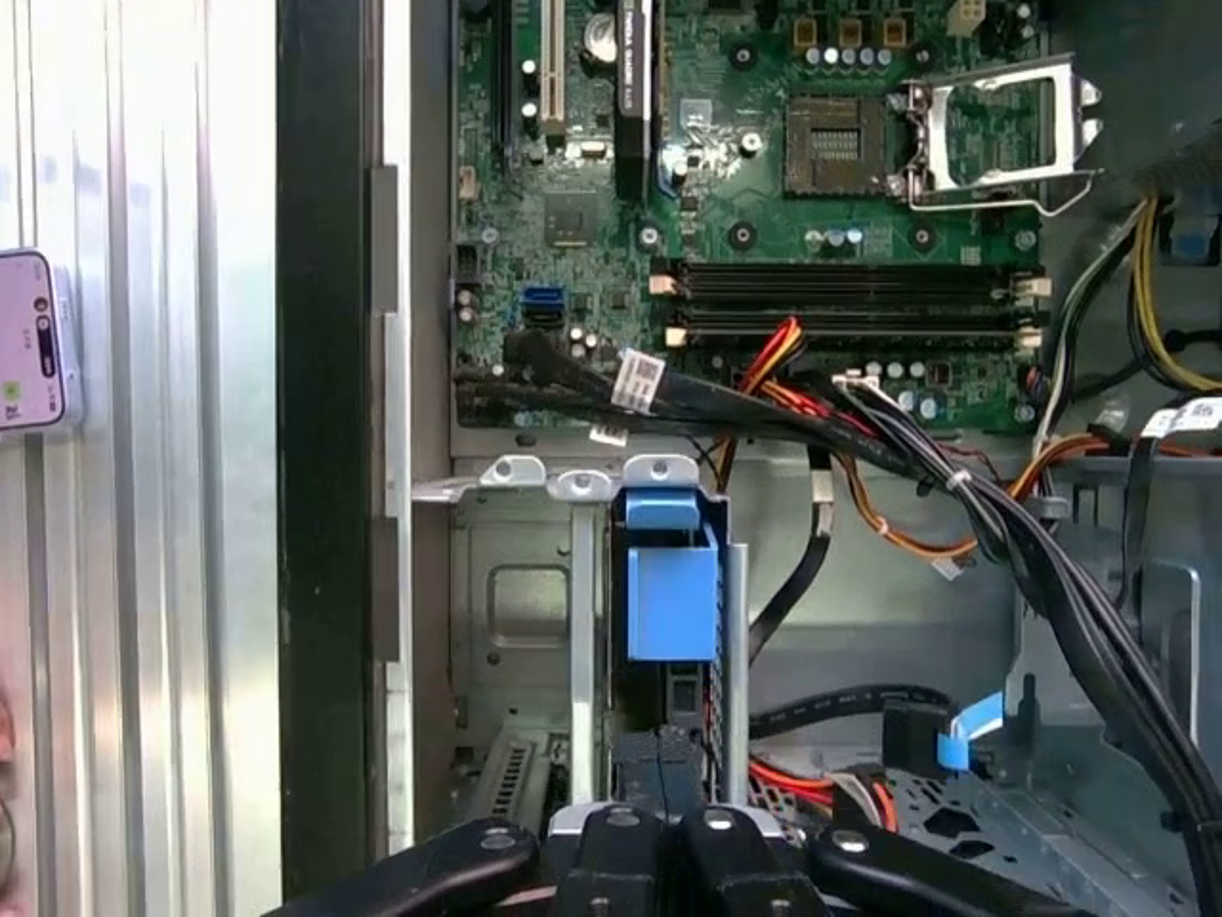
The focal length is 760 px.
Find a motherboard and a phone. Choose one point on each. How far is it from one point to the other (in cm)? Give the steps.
Motherboard: pixel (680, 163), depth ≈ 30.7 cm
Phone: pixel (41, 371), depth ≈ 32.1 cm
Difference in the image plane ≈ 28.5 cm
Depth difference = 32.1 - 30.7 = 1.4 cm
Straight-line distance = √(difference in the image plane² + depth difference²) = √(28.5² + 1.4²) = 28.5 cm
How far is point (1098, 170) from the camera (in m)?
0.285
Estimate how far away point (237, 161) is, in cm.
33.0
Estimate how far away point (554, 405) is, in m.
0.261
